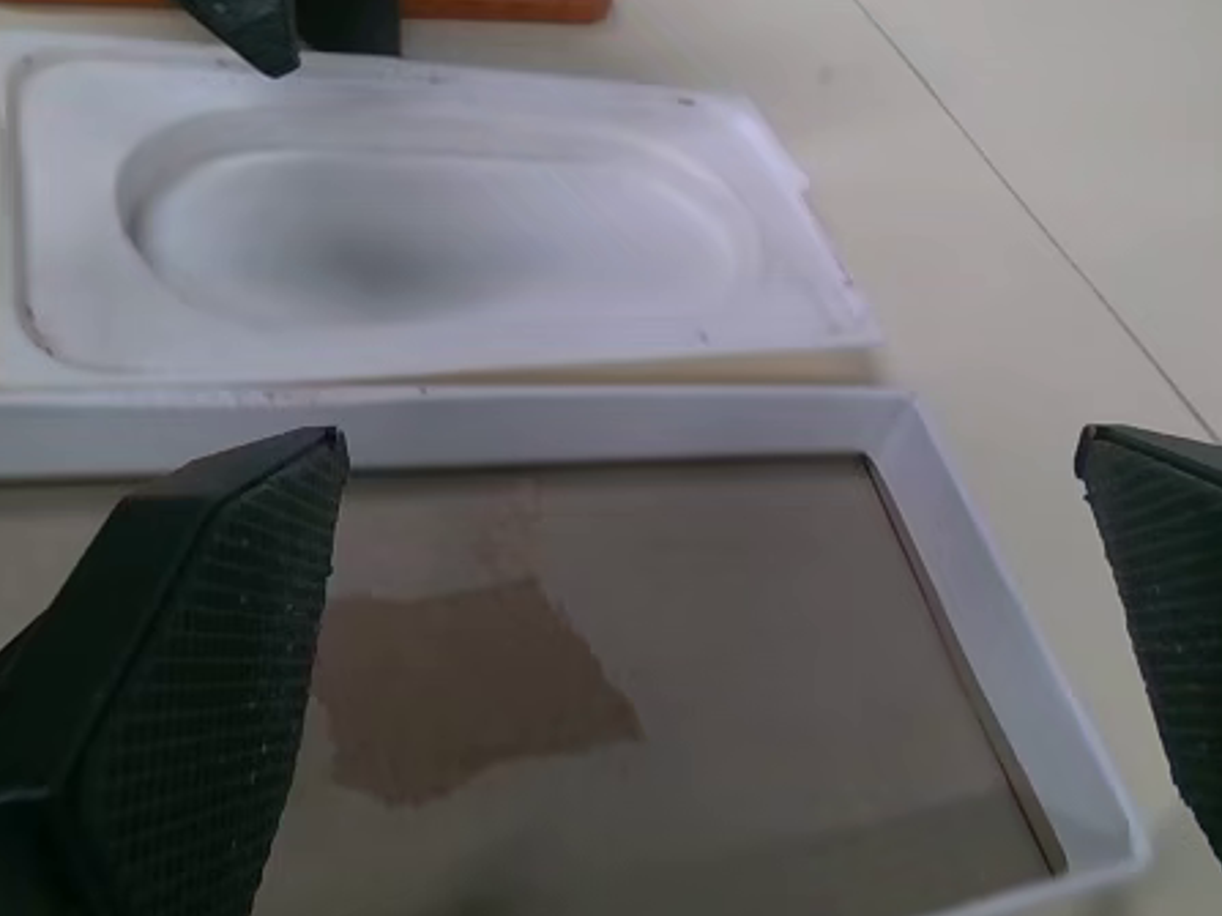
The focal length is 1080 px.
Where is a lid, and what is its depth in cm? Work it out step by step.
Pixel: (356, 214)
Edges: (1, 209), (807, 209)
Apparent size = 807 − 1 = 806 px
Actual size ≈ 17.1 cm
Depth = focal length × actual size ÷ apparent size = 1080 × 17.1 ÷ 806 = 22.9 cm
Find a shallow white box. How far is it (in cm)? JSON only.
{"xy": [102, 433], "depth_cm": 16.2}
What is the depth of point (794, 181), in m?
0.265
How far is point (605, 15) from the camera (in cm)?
29.7
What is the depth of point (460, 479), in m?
0.180
